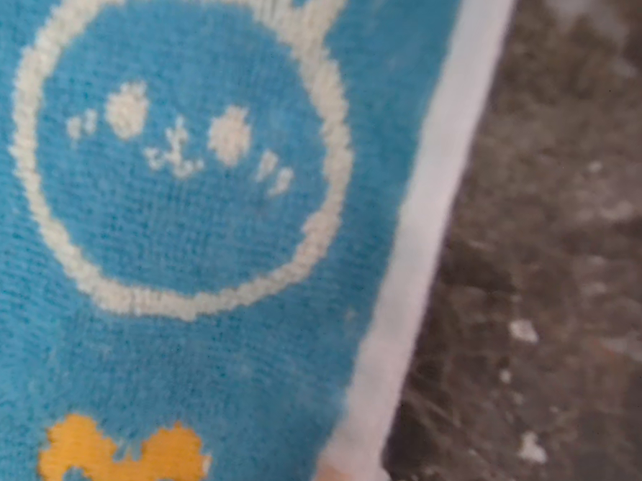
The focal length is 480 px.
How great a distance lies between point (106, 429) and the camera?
7.8cm

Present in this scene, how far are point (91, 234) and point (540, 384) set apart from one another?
78 mm

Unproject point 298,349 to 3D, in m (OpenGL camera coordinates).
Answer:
(-0.004, -0.017, -0.081)

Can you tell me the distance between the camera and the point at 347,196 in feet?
0.254

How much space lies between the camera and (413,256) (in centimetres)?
8.3

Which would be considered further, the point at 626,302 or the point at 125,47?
the point at 626,302

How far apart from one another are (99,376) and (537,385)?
74 millimetres

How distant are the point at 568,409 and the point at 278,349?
5.0cm

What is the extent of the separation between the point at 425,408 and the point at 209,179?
0.173 ft

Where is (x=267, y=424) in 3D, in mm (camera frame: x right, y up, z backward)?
(-10, -30, -82)

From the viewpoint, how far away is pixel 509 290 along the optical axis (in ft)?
0.284

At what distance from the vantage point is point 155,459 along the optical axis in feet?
0.264

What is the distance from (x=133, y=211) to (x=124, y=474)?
0.150 ft

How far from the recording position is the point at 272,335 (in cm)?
8.0

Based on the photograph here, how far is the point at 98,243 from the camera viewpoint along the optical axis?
0.072 m

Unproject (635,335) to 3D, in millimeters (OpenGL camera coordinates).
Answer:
(48, -15, -90)

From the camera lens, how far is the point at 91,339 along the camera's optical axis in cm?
7.5

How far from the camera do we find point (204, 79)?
0.231 ft
